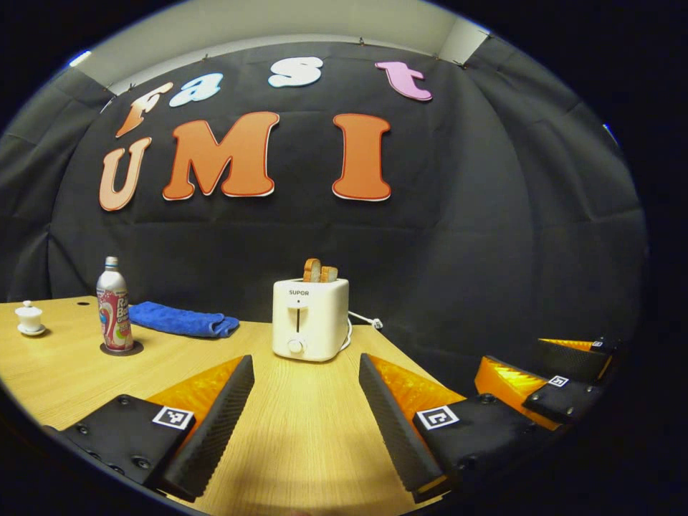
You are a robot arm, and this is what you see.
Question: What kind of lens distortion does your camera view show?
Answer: Wide fisheye distortion

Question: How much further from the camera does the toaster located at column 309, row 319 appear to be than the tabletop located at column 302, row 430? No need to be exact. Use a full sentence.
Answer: From the camera, the toaster located at column 309, row 319 is more distant than the tabletop located at column 302, row 430 by 201 millimetres.

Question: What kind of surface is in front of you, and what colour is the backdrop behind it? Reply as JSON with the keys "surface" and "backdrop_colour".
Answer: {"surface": "light wooden table", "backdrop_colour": "black"}

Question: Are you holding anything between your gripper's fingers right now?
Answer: No, nothing

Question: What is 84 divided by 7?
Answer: 12

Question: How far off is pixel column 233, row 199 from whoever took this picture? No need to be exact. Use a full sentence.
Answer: Measured from the camera, pixel column 233, row 199 is 582 millimetres away.

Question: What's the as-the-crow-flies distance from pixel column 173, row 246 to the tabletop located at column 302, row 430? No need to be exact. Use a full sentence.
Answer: The vector from pixel column 173, row 246 to the tabletop located at column 302, row 430 has a length of 674 millimetres.

